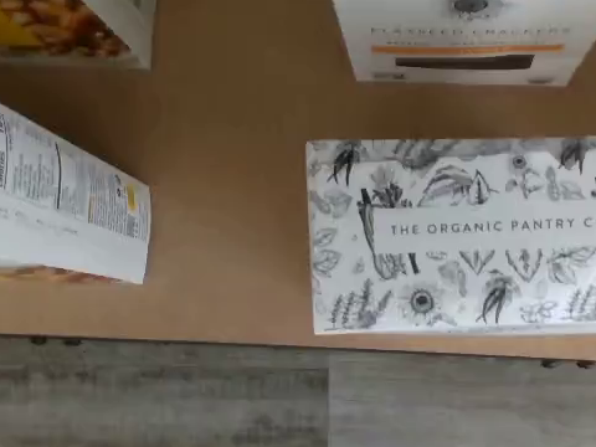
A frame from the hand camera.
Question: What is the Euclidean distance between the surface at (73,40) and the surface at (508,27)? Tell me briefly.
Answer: Somewhere around 22 cm.

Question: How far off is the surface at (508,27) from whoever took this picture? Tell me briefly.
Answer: 34 cm from the camera.

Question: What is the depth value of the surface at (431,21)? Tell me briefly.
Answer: 33 cm.

